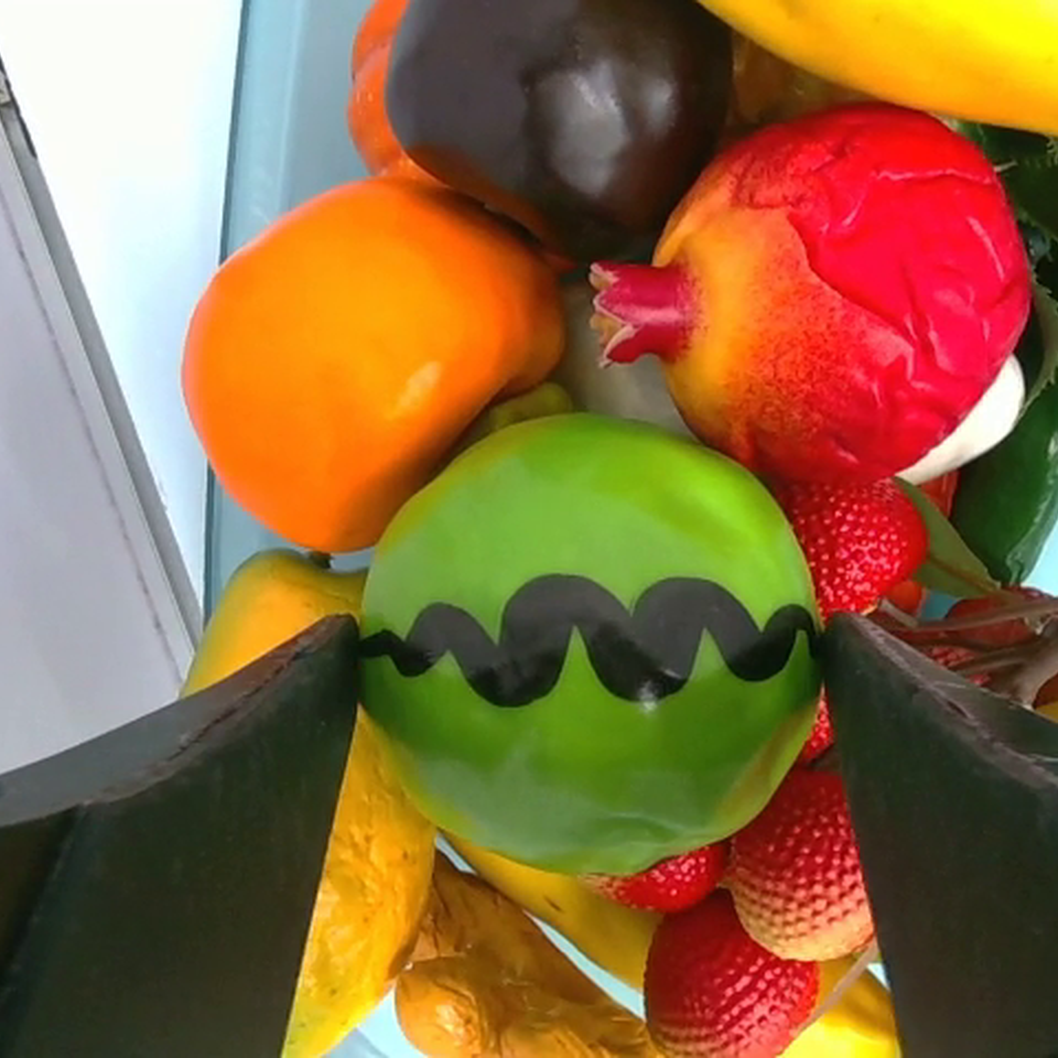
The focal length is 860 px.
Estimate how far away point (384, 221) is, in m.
0.157
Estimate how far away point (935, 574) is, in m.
0.183
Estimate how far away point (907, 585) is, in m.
0.186
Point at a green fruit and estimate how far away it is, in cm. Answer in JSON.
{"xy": [587, 677], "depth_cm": 11.7}
